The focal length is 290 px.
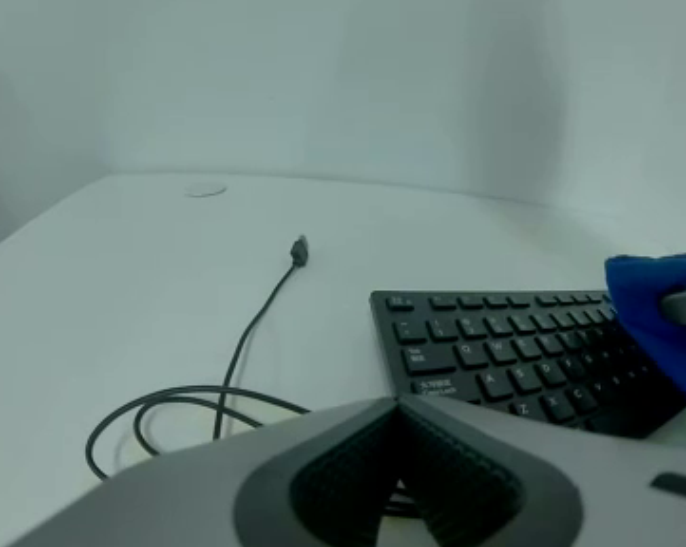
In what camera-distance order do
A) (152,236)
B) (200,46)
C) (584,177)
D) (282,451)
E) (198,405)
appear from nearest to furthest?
(282,451), (198,405), (152,236), (200,46), (584,177)

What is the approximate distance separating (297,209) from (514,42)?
45.5 centimetres

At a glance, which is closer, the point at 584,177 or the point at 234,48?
the point at 234,48

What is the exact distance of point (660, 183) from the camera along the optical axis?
45.3 centimetres

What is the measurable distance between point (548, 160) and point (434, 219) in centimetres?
34.8

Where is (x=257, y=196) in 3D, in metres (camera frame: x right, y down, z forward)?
(-0.112, -0.098, 0.364)

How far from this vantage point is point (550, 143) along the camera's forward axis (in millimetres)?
437

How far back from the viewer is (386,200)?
0.40m

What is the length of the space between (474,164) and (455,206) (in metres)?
0.12

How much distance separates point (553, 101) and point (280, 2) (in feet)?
1.64

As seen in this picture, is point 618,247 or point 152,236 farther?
point 618,247

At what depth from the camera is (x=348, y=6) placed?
314mm

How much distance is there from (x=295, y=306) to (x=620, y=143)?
772 mm

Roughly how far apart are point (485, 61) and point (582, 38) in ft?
0.77

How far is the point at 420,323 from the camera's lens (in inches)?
5.85

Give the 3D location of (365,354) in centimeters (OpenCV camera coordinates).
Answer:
(1.2, 4.7, 16.4)

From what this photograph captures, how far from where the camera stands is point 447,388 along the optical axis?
11.5 cm

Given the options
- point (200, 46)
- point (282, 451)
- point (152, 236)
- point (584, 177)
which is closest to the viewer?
point (282, 451)

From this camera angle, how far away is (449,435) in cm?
7.6

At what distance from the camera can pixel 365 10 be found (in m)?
0.32

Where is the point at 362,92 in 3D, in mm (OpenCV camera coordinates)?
(20, -274, 386)

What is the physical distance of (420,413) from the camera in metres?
0.09

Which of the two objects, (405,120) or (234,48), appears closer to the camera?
(234,48)
